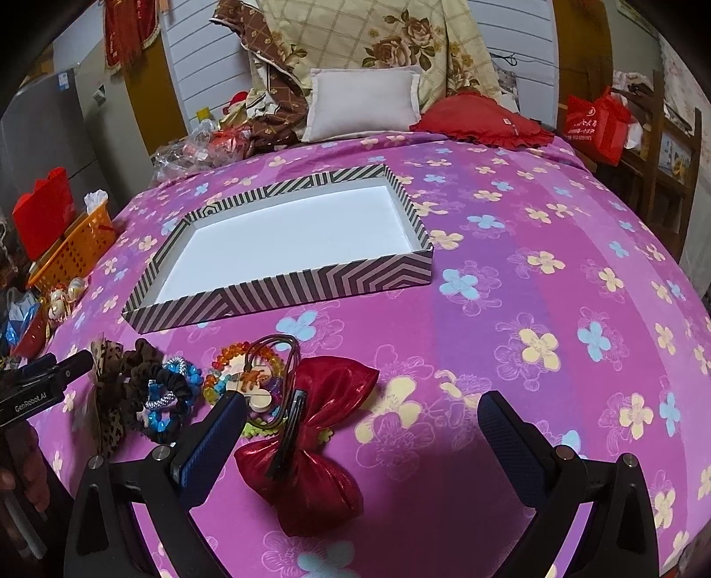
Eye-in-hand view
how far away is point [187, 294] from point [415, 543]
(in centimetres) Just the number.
32.5

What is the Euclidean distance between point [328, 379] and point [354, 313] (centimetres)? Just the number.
8.6

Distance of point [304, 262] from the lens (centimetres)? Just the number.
27.9

